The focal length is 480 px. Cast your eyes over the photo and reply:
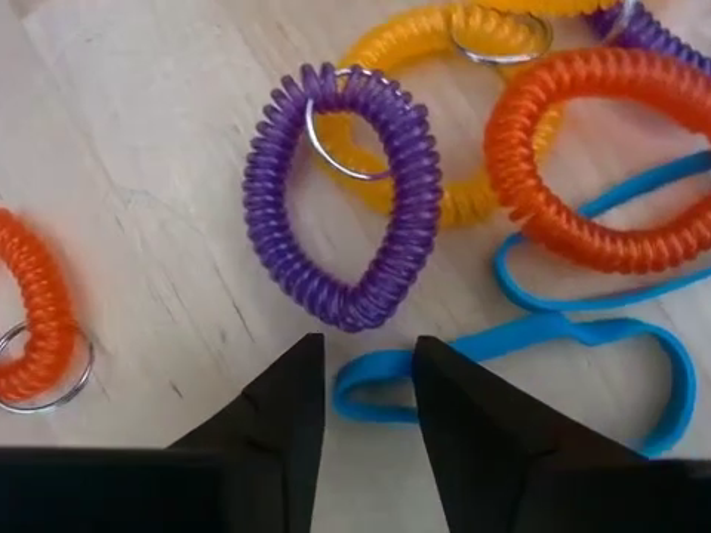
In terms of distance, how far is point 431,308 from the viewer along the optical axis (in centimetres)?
10.3

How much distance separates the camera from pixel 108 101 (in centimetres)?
10.1

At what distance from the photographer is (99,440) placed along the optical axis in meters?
0.100

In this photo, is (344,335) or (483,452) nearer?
(483,452)

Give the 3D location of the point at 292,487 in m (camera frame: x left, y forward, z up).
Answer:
(0.009, 0.063, -0.030)

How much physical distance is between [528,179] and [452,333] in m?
0.034

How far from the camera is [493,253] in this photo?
0.103m

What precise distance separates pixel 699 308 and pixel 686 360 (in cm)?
1.1

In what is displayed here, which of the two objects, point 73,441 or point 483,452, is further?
point 73,441

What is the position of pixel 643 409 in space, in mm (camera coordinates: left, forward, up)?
(-57, 99, -29)

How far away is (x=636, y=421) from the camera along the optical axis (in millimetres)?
99

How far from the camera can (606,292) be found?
10.1 cm

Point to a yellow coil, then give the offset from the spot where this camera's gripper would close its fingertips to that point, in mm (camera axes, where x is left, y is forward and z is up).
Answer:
(437,59), offset (-15, -5, 65)

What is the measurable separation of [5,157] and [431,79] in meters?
0.096

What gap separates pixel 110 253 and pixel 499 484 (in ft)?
0.288

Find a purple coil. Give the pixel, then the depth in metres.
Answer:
(347,193), 0.104 metres

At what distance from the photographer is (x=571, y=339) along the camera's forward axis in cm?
9.9

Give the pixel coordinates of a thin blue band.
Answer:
[517,342]

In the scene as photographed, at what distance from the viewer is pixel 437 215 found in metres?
0.092
